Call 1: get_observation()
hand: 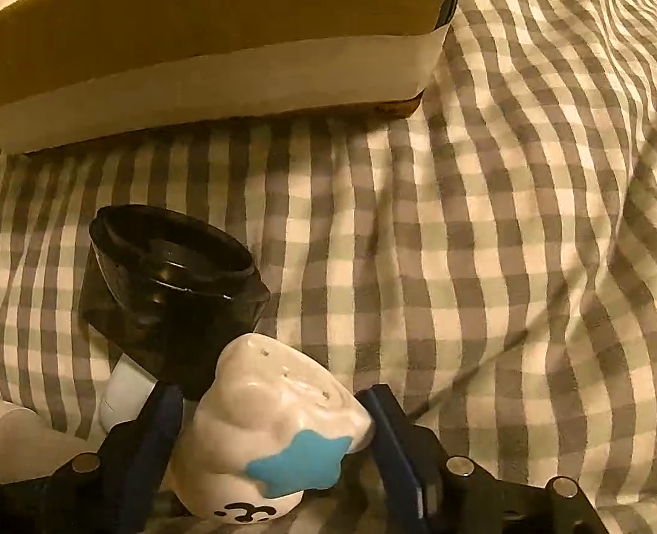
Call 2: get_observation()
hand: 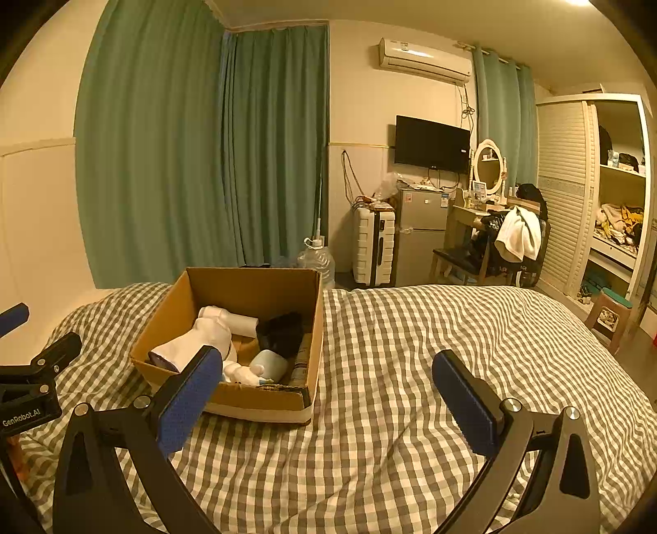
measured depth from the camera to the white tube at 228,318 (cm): 38
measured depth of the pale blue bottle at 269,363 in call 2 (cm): 32
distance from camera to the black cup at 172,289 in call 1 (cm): 10
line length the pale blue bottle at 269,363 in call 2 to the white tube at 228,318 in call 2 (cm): 11
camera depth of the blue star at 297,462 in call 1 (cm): 9
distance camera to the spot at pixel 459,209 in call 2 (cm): 194
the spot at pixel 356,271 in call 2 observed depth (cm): 200
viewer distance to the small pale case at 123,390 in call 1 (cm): 12
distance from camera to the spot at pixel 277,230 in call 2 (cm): 222
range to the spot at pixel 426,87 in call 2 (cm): 171
